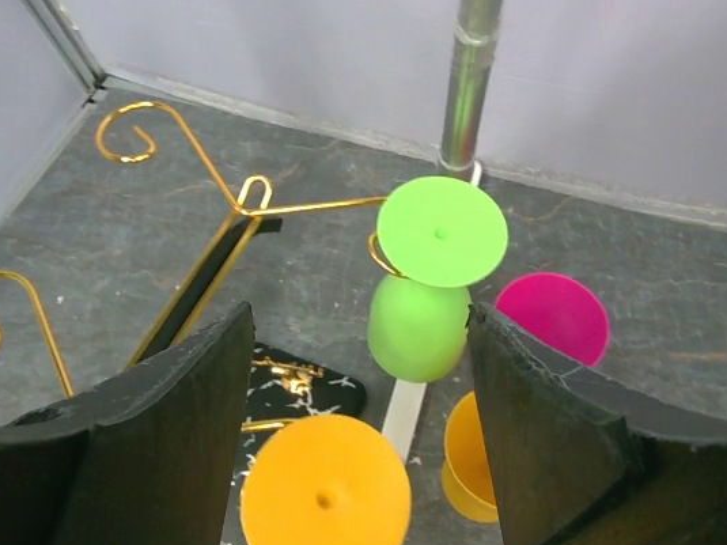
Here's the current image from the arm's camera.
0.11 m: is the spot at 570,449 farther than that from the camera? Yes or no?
no
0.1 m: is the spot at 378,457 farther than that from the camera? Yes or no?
yes
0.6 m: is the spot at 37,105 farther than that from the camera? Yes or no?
yes
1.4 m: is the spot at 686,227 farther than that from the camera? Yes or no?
no
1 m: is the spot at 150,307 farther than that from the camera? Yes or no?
no
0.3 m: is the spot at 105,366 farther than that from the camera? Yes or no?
yes
